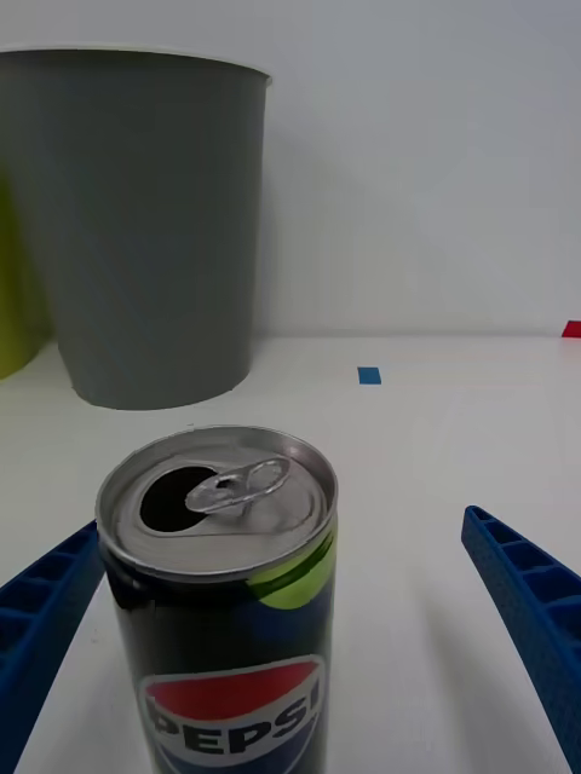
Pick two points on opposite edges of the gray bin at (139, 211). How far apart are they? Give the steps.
Physical size ≈ 23.0 cm
Edge pixels: (112, 406), (135, 52)
Apparent size = √((135 - 112)² + (406 - 52)²) = 355 px
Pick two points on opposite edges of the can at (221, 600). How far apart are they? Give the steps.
Physical size ≈ 4.7 cm
Edge pixels: (114, 600), (332, 600)
Apparent size = 332 - 114 = 218 px
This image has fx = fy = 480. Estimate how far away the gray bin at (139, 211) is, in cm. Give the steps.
Depth = focal length · physical size / apparent size = 480 · 23.0 / 355 = 31.1 cm
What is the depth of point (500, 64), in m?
0.410
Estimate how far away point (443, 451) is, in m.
0.307
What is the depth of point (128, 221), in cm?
29.9
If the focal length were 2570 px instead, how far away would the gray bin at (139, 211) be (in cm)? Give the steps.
Depth = focal length · physical size / apparent size = 2570 · 23.0 / 355 = 166.5 cm
